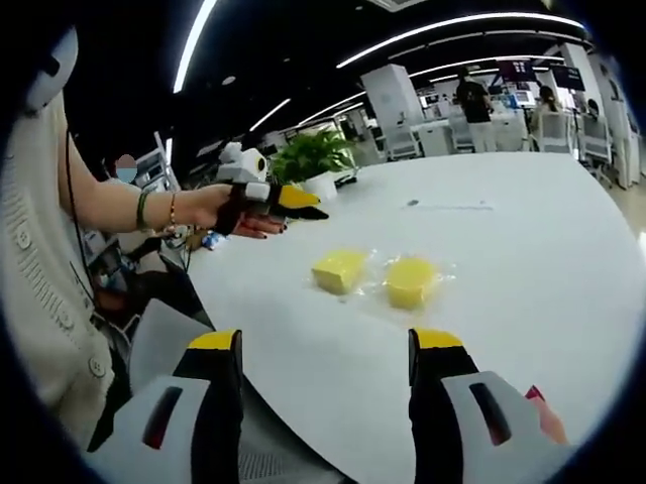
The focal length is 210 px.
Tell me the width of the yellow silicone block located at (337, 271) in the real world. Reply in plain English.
I'd say 9.0cm.
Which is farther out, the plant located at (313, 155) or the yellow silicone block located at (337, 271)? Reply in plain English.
That would be the plant.
